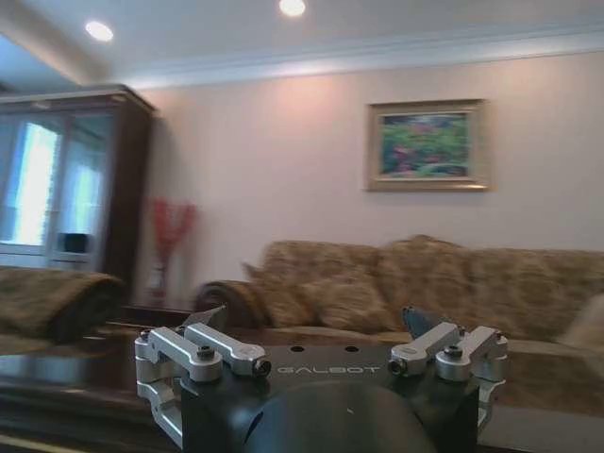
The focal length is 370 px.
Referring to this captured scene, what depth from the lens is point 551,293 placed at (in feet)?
6.08

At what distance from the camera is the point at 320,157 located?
2.62 meters

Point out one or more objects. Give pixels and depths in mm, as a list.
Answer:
- sofa (406, 284): 2071 mm

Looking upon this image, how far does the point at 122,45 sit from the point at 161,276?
1.83 m

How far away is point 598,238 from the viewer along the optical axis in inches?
83.92

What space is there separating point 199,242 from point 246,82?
1.29 metres

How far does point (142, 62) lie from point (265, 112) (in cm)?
121.1

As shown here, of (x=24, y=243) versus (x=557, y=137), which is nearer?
(x=557, y=137)

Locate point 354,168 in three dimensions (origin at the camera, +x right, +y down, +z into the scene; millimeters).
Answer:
(392, -420, 2553)

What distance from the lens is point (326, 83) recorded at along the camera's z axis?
2.71 meters

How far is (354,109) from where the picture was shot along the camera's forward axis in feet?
8.61

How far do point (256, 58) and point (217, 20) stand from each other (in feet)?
1.36

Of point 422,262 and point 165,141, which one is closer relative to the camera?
point 422,262

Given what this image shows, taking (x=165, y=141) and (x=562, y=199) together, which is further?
(x=165, y=141)

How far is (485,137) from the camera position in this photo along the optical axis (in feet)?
7.79

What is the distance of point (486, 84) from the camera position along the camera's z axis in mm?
2439

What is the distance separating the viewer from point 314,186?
102.29 inches

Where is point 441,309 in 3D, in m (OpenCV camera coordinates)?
(0.772, 0.430, 1.975)
